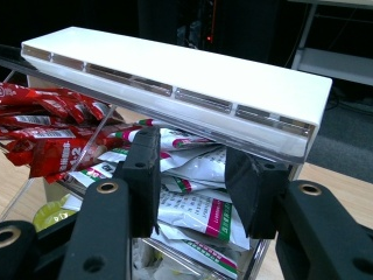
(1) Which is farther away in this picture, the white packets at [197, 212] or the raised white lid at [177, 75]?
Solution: The raised white lid is further.
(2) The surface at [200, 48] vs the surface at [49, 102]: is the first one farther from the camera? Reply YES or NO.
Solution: YES
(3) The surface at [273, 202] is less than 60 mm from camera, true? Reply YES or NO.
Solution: NO
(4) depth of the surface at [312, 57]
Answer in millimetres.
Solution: 1650 mm, roughly.
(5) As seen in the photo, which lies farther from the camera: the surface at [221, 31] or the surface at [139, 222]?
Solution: The surface at [221, 31], I'd say.
